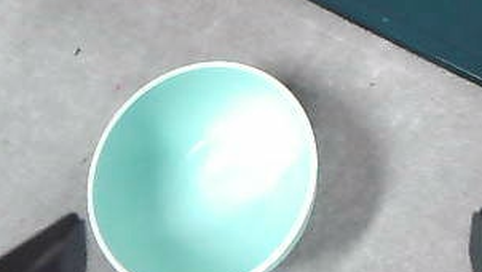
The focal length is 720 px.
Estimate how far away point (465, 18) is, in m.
0.411
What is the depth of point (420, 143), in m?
0.391
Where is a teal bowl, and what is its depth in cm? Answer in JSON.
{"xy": [203, 176], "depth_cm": 41.3}
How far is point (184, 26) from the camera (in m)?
0.463
